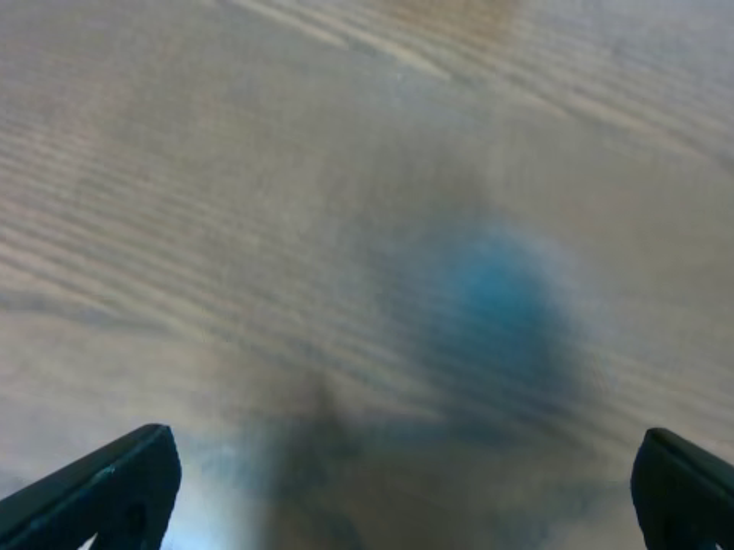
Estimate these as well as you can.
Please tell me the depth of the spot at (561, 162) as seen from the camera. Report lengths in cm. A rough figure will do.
26

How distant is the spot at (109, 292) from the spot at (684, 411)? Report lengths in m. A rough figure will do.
0.25

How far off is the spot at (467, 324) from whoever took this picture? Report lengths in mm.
214

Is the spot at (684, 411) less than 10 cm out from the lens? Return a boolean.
False

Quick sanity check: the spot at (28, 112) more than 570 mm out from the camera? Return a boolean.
False

